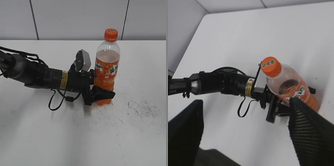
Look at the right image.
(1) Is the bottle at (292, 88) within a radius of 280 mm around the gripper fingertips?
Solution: yes
